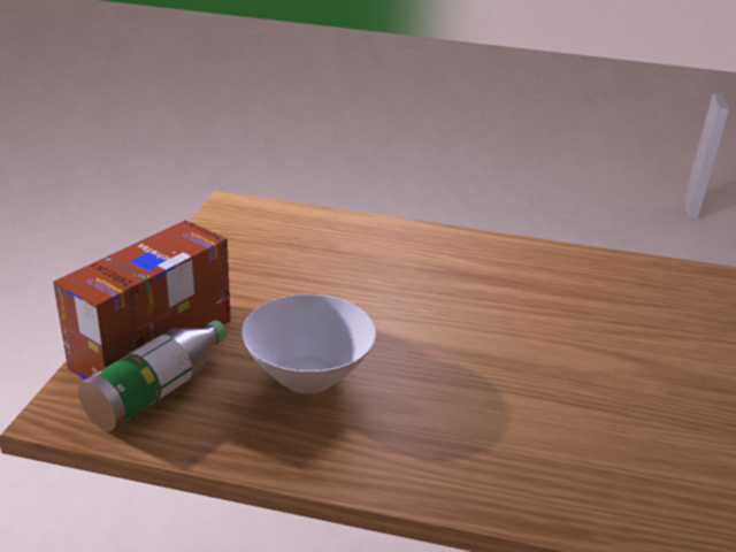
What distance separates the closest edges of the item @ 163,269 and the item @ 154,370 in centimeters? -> roughly 0.6 centimetres
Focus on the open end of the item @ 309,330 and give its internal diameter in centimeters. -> roughly 17.1 centimetres
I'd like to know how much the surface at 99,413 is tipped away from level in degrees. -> roughly 90°
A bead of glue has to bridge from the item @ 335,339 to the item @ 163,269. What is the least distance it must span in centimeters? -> roughly 8.4 centimetres
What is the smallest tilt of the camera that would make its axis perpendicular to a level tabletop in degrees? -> roughly 58°
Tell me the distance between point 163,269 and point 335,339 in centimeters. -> roughly 25.1 centimetres
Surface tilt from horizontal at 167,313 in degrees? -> roughly 90°
